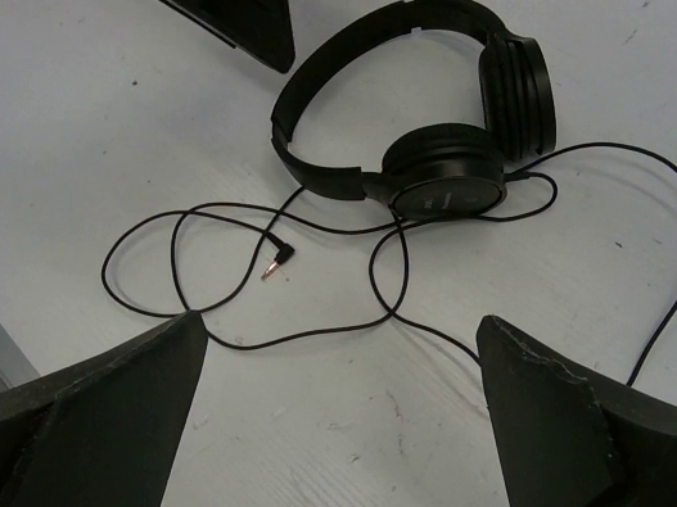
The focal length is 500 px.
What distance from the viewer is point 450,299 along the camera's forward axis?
0.296 meters

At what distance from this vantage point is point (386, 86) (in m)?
0.361

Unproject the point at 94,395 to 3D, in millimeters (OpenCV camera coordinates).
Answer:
(-44, 25, 90)

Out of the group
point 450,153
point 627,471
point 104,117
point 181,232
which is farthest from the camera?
point 104,117

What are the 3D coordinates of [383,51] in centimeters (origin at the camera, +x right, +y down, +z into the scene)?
(3.3, -14.8, 37.2)

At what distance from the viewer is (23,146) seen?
0.407m

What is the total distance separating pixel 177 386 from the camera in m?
0.130

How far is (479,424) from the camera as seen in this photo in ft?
0.880

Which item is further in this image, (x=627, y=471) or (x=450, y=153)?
(x=450, y=153)

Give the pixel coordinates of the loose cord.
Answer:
(287, 256)

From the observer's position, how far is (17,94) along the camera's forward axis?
43.0 cm

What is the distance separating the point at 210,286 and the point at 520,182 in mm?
210

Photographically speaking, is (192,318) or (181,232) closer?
(192,318)

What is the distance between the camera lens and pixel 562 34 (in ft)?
1.141

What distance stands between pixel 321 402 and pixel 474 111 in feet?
0.705

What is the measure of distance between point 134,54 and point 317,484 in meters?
0.360

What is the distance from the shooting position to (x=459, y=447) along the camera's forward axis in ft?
0.872

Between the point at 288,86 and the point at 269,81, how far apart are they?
37 mm
